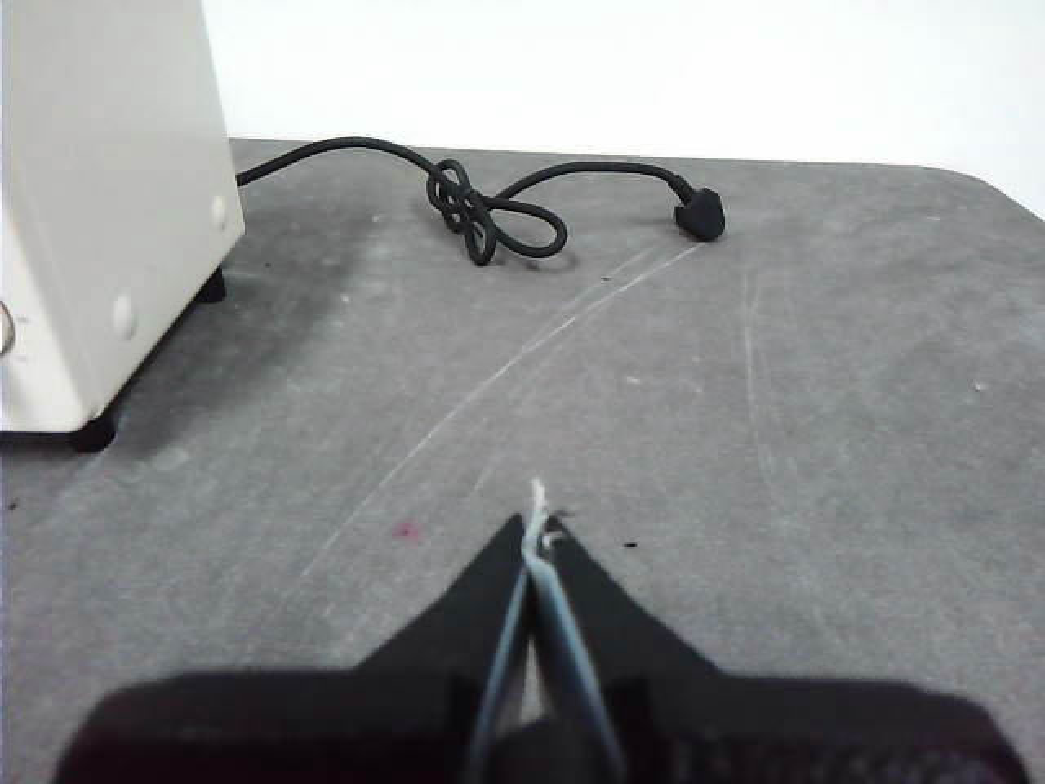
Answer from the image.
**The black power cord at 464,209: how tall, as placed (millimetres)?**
39mm

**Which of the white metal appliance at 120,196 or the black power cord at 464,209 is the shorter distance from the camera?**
the white metal appliance

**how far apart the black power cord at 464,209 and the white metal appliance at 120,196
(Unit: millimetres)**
249mm

